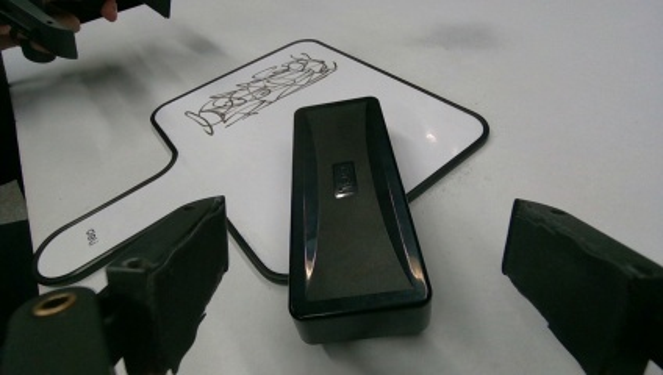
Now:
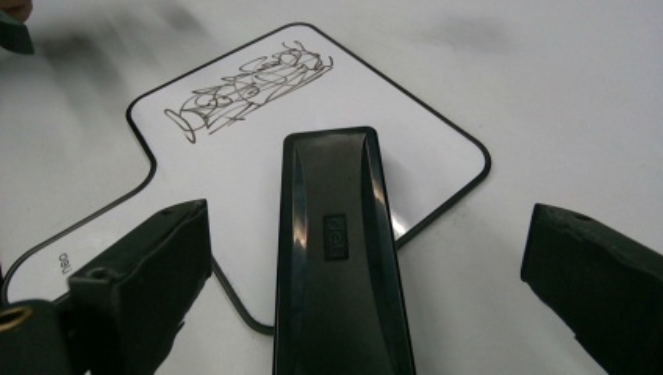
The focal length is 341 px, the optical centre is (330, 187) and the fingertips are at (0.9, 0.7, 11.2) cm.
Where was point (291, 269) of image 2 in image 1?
[303, 210]
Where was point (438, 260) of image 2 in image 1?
[446, 211]
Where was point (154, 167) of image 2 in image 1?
[174, 156]
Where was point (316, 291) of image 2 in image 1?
[328, 220]
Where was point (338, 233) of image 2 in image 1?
[346, 177]
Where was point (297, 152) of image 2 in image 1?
[307, 120]
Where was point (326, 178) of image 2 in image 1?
[333, 137]
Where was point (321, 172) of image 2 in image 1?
[329, 132]
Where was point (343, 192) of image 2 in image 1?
[350, 146]
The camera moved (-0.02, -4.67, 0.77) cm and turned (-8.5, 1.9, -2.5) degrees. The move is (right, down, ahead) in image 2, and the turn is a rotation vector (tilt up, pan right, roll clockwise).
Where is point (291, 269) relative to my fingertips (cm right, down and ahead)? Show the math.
In image 1: (303, 210)
Lens distortion: small
With the camera's turn undone = (303, 210) rotated by (8.5, -1.9, 2.5) degrees = (292, 158)
Shift in y = 158 - 269 = -111 px
Pixels from centre = 158 - 187 = -29 px
Depth = (focal length * move down - pixels from centre * move ahead) / shift = (341 * (-4.67) - (-29) * 0.77) / (-111) = (-1592.47 - (-22.33)) / (-111) = -1570.14 / (-111) = 14.1 cm
Right of the camera = (x - centre x) * depth / focal length = (291 - 330) * 14.1 / 341 = -1.6 cm
Down from the camera = (y - centre y) * depth / focal length = (269 - 187) * 14.1 / 341 = 3.4 cm
From the fingertips = (right, down, depth) - fingertips = (-1.6, 3.4, 14.1) - (0.9, 0.7, 11.2) = (-2.5, 2.7, 2.9) cm
Between the fingers? no
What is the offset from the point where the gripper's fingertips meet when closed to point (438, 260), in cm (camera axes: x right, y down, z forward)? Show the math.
In image 1: (446, 211)
Lens distortion: small
With the camera's turn undone = (446, 211) rotated by (8.5, -1.9, 2.5) degrees = (433, 165)
Shift in y = 165 - 260 = -95 px
Pixels from centre = 165 - 187 = -22 px
Depth = (focal length * move down - pixels from centre * move ahead) / shift = (341 * (-4.67) - (-22) * 0.77) / (-95) = (-1592.47 - (-16.94)) / (-95) = -1575.53 / (-95) = 16.6 cm
Right of the camera = (x - centre x) * depth / focal length = (438 - 330) * 16.6 / 341 = 5.3 cm
Down from the camera = (y - centre y) * depth / focal length = (260 - 187) * 16.6 / 341 = 3.6 cm
From the fingertips = (right, down, depth) - fingertips = (5.3, 3.6, 16.6) - (0.9, 0.7, 11.2) = (4.4, 2.9, 5.4) cm
Between the fingers? no
